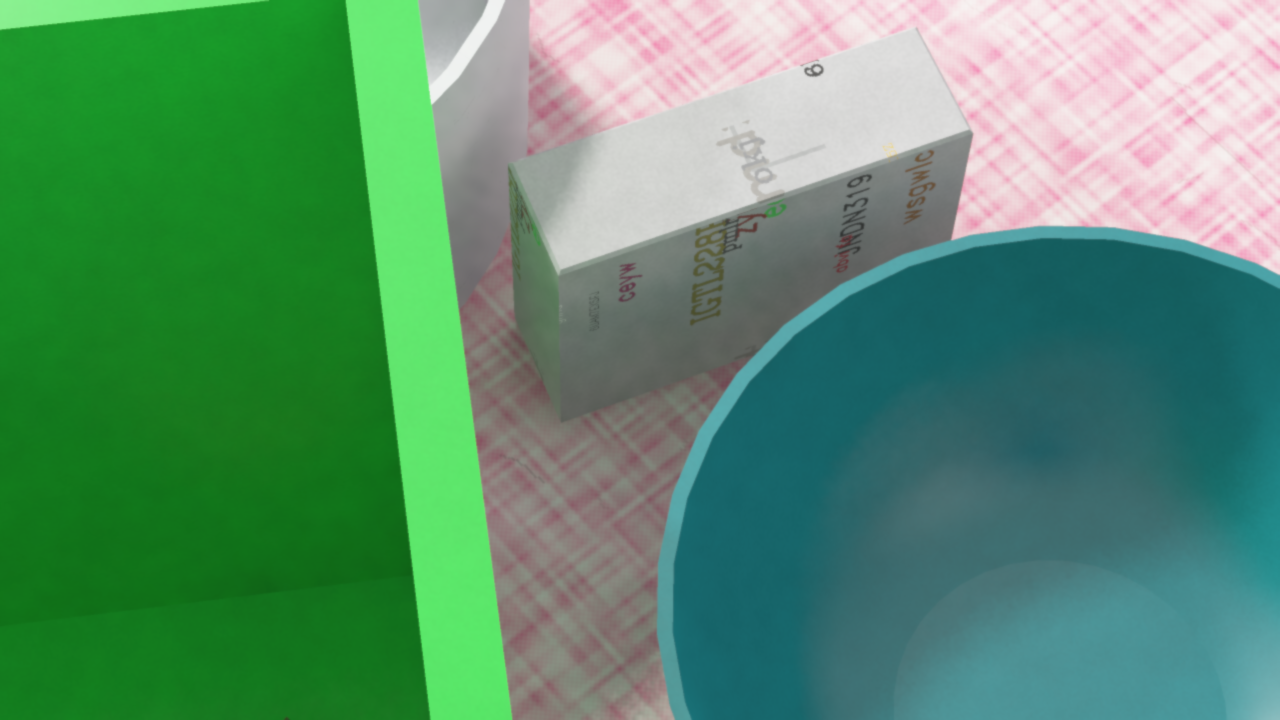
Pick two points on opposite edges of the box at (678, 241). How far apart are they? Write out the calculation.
Actual span: about 10.7 cm
Edge pixels: (514, 300), (972, 138)
Apparent span = sqrt((972 - 514)^2 + (300 - 138)^2) = 486 px
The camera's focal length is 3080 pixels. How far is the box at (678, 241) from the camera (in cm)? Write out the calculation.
Distance = focal length * actual span / apparent span = 3080 * 10.7 / 486 = 67.8 cm
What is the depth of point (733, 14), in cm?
72.9
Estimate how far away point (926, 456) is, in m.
0.656
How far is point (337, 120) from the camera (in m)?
0.496
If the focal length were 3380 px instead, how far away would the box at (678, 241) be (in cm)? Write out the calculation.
Distance = focal length * actual span / apparent span = 3380 * 10.7 / 486 = 74.4 cm
